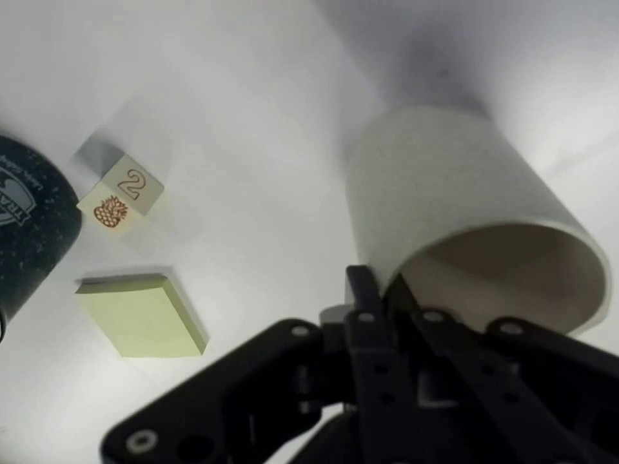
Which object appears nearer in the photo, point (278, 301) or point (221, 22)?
point (221, 22)

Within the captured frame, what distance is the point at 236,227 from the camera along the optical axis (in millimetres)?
295

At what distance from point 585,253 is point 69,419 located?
554mm

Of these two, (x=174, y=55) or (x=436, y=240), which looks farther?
(x=174, y=55)

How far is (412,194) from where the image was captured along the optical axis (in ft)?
0.537

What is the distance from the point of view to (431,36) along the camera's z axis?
0.205 m

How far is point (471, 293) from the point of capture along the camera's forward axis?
0.656ft

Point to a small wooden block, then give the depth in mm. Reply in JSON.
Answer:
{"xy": [120, 193], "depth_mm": 250}

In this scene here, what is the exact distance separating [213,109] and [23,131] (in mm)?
121

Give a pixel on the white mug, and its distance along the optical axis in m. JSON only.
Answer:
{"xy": [423, 174], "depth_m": 0.169}

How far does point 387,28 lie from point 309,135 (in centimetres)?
6.4

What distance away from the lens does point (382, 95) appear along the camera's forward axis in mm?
225

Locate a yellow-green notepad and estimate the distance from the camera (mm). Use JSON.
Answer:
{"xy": [146, 321], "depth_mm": 362}

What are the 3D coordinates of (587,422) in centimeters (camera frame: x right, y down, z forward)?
(6.1, 4.2, 10.6)

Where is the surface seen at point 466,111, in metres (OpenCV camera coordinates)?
(0.072, -0.056, 0.222)

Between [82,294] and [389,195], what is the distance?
278mm

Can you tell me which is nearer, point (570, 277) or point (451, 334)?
point (451, 334)

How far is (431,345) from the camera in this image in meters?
0.115

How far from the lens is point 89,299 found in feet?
1.167

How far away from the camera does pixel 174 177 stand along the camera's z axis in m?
0.276
